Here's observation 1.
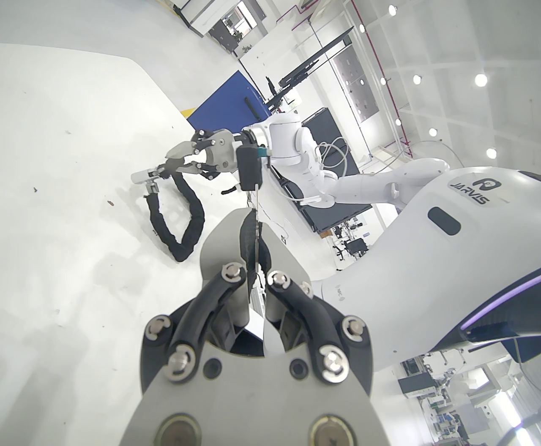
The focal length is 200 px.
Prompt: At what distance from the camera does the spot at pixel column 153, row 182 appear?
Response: Somewhere near 33 cm.

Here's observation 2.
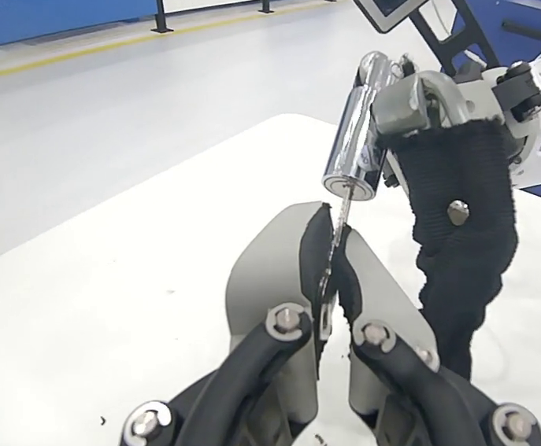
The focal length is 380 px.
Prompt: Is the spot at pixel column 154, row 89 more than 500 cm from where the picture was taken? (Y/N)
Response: N

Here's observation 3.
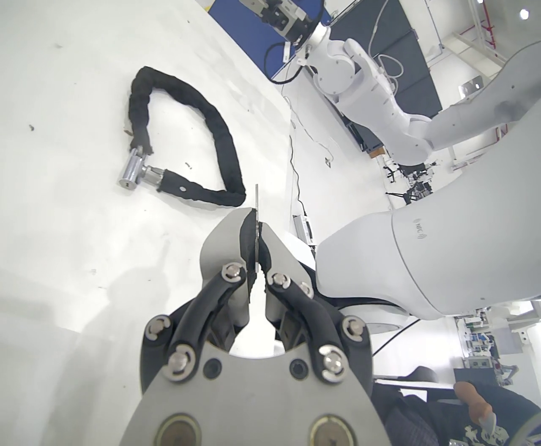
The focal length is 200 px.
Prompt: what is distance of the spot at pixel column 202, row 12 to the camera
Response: That's 49 cm.

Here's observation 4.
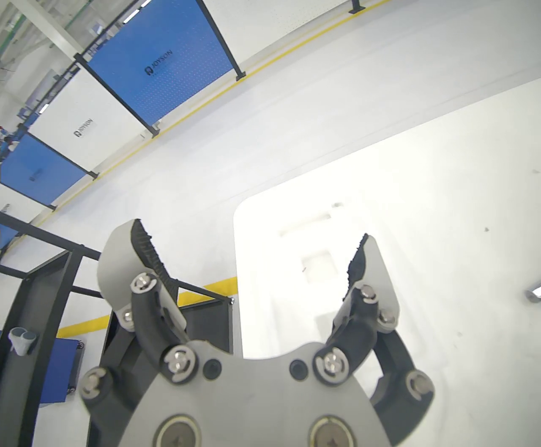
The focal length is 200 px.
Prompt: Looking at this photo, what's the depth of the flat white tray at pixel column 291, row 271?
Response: 31 cm or so.

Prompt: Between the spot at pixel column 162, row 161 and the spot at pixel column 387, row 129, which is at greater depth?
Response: The spot at pixel column 162, row 161, I'd say.

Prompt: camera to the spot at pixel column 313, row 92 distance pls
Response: It's 166 cm away.

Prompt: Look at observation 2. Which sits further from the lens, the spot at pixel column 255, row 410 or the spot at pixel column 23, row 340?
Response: I'd go with the spot at pixel column 23, row 340.

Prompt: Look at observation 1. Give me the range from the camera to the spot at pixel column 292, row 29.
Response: That's 519 cm.

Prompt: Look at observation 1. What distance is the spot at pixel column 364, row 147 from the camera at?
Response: 648 cm from the camera.

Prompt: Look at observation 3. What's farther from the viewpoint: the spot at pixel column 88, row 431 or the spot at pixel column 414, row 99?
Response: The spot at pixel column 414, row 99 is farther.

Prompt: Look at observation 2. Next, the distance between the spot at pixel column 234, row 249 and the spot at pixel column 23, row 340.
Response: Just about 21 cm.

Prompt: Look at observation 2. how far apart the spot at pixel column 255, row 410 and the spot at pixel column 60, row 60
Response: About 323 cm.

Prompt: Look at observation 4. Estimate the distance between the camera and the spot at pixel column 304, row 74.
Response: Approximately 185 cm.

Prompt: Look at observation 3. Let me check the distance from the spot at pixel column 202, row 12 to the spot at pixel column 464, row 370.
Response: I get 679 cm.

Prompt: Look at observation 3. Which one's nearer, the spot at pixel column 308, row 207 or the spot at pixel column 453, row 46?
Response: The spot at pixel column 308, row 207 is the nearer one.

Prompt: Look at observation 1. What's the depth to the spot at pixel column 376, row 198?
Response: It's 56 cm away.

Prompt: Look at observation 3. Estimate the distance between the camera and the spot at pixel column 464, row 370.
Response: It's about 389 cm away.

